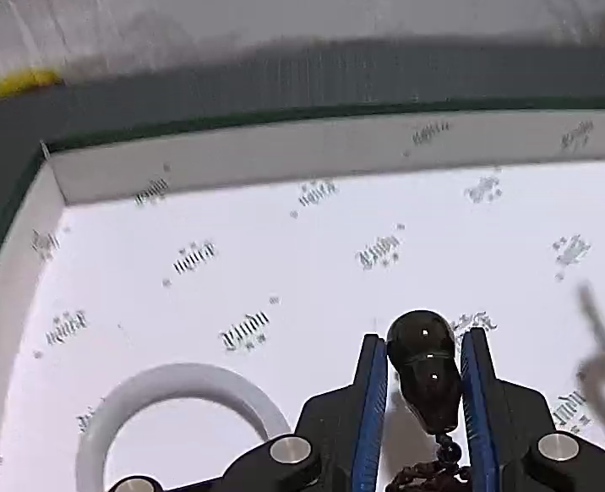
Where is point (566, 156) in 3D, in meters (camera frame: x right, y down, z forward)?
(0.124, -0.043, 0.221)

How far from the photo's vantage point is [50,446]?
0.150 meters

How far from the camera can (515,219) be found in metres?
0.199

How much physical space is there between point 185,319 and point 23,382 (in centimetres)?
6.9

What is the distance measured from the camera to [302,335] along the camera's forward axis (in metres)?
0.173

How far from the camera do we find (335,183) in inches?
8.81

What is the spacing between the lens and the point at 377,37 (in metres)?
0.376

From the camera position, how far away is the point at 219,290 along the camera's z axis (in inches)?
7.45

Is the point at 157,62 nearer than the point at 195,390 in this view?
No

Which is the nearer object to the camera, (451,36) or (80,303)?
(80,303)

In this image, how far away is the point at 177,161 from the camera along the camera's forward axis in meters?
0.220

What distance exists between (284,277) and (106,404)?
0.259 ft

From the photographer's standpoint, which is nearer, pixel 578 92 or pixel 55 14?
pixel 578 92

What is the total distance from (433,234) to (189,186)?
108 millimetres

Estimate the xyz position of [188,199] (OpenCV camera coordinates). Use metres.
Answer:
(-0.051, -0.020, 0.225)

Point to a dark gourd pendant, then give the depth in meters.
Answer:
[421,362], 0.125 meters

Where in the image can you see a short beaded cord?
(419, 489)

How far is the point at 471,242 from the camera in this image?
19.3cm

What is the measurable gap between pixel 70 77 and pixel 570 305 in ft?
1.315
